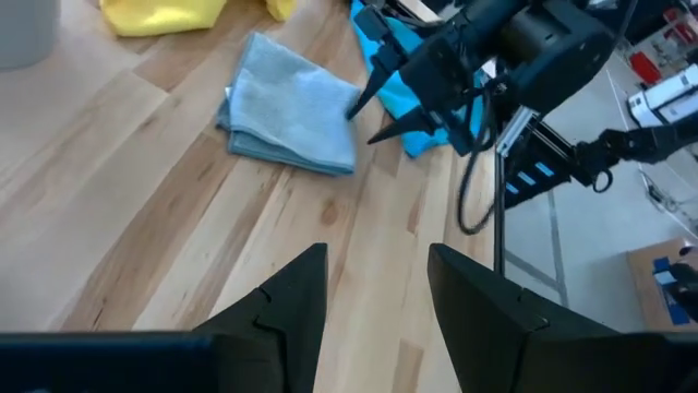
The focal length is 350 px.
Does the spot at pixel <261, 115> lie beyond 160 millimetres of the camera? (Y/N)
Y
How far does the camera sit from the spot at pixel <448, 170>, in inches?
The depth is 20.8 inches.
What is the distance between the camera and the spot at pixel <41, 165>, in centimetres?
Maybe 26.1 centimetres.
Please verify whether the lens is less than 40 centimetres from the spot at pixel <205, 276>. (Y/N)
Y
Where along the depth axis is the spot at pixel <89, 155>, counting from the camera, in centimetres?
I'd say 28.1 centimetres.
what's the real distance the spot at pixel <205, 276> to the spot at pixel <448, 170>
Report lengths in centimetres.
That's roughly 37.4 centimetres.
